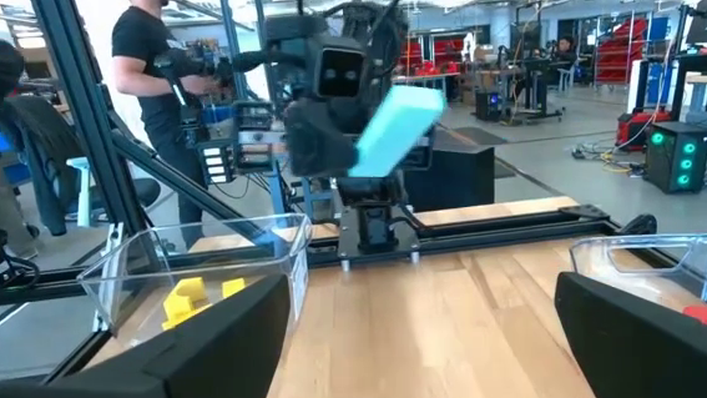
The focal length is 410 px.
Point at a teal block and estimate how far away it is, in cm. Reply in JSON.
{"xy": [410, 110], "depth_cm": 27.2}
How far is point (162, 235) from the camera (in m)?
0.575
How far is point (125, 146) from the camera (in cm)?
53.6
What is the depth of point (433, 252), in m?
0.627
